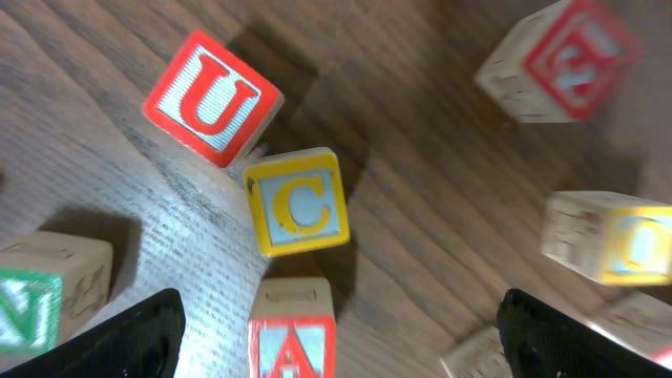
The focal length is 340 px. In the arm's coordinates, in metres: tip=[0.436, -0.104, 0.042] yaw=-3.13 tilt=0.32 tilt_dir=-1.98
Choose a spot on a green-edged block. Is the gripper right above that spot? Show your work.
Green-edged block: at (28, 288)
Going straight down, the gripper lands at: (320, 250)
Gap right in the image ≈ -0.093 m
Gap up in the image ≈ 0.001 m
Image right, in the arm's axes = (cos(yaw), sin(yaw)) = (cos(-3.13), sin(-3.13)) = (-1.000, -0.012)
Image up, in the arm's axes = (-sin(yaw), cos(yaw)) = (0.012, -1.000)
Move = gap right · image right + gap up · image up = -0.093 · (-1.000, -0.012) + 0.001 · (0.012, -1.000) = (0.093, 0.000) m
Goal = tip + move = (0.436, -0.104) + (0.093, 0.000) = (0.529, -0.104) m
Distance to move = √(0.093² + 0.000²) = 0.093 m
Lined up (within 0.02 m)? 0.093 ≥ 0.02, so no
